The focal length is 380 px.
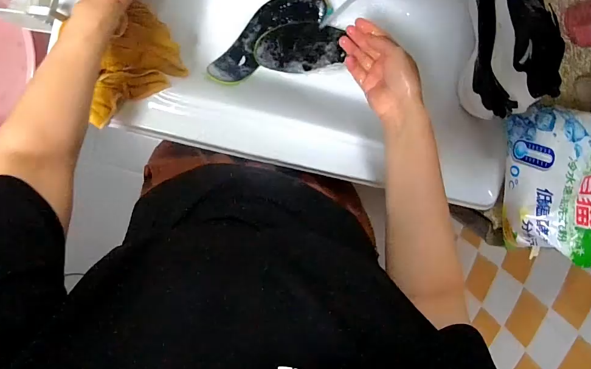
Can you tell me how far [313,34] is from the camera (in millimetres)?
631

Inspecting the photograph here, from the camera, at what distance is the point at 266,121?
56.8 cm

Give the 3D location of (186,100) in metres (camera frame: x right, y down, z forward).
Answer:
(-0.163, -0.126, 0.534)

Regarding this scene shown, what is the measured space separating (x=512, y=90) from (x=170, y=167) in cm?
51.1

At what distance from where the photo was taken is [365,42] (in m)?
0.488

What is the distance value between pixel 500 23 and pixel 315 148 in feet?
1.193

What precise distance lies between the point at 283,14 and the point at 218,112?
0.736 feet

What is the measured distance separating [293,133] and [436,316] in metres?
0.352

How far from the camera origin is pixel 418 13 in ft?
1.965

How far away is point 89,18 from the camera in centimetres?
33.3

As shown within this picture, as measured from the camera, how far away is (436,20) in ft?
1.912

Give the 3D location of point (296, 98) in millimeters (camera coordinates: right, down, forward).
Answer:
(3, -142, 610)

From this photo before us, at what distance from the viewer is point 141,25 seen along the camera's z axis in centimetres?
45.2

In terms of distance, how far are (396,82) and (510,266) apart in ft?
3.656

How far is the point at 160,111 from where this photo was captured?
1.677 ft

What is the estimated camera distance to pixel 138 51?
1.540 feet

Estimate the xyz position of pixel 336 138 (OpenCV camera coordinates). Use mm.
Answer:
(67, -72, 596)
